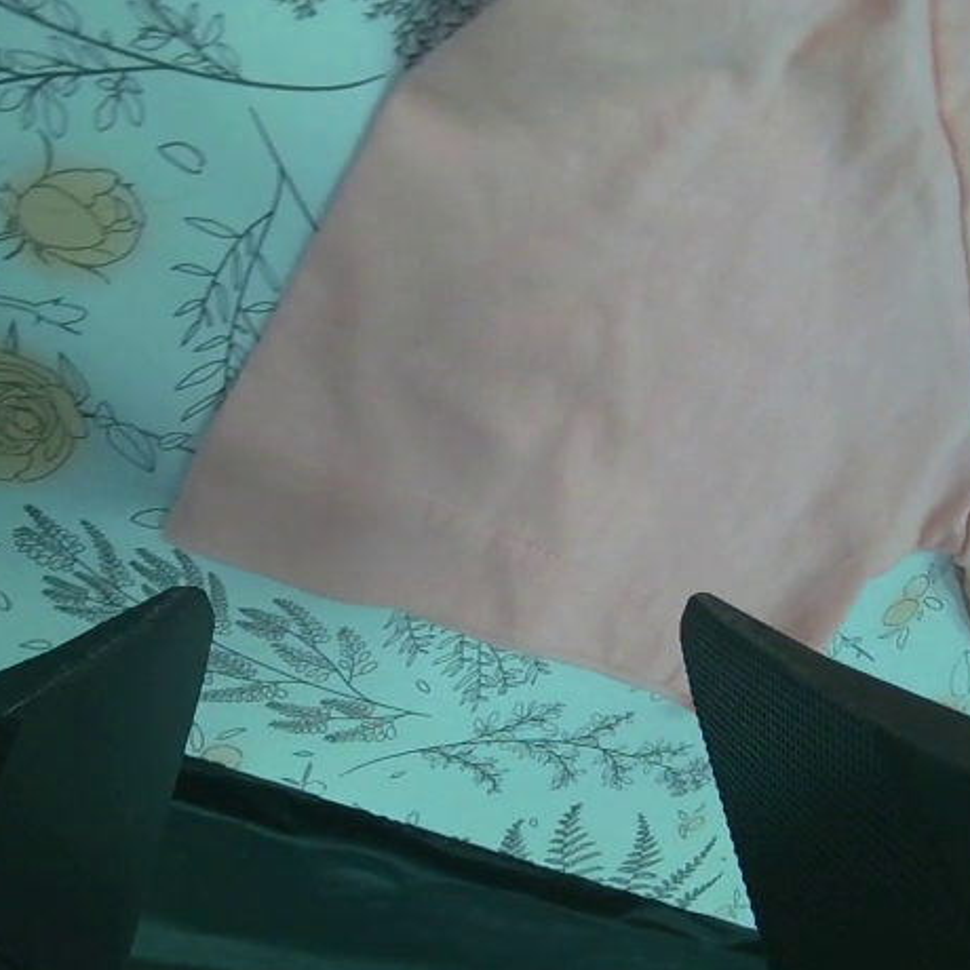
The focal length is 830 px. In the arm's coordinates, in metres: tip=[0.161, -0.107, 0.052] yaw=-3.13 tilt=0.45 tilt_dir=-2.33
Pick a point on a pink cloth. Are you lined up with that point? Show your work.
Pink cloth: pixel (661, 283)
Where the gripper would land: (382, 501)
Gap right in the image ~ 0.061 m
Gap up in the image ~ 0.043 m
Image right, in the arm's axes = (cos(yaw), sin(yaw)) = (cos(-3.13), sin(-3.13)) = (-1.000, -0.012)
Image up, in the arm's axes = (-sin(yaw), cos(yaw)) = (0.012, -1.000)
Move = gap right * image right + gap up * image up = 0.061 * (-1.000, -0.012) + 0.043 * (0.012, -1.000) = (-0.060, -0.044) m
Target = tip + move = (0.161, -0.107) + (-0.060, -0.044) = (0.101, -0.151) m
Distance to move = sqrt((-0.060)**2 + (-0.044)**2) = 0.074 m
Lined up (within 0.02 m)? 0.074 >= 0.02, so no
